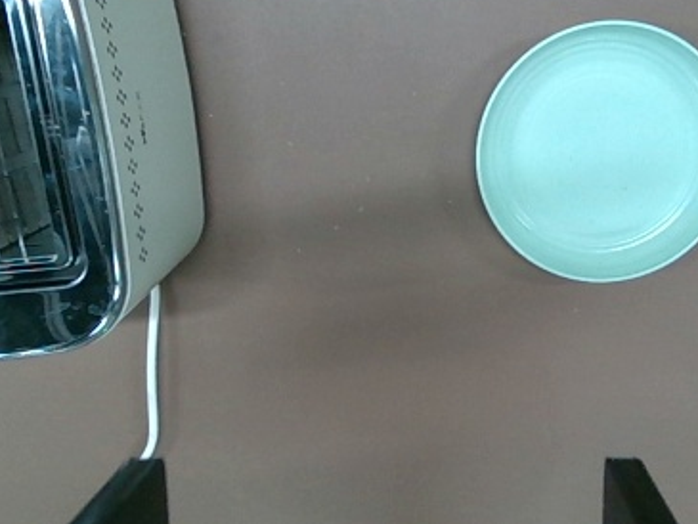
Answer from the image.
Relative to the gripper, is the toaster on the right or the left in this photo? left
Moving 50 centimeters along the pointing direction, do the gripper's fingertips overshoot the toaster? Yes.
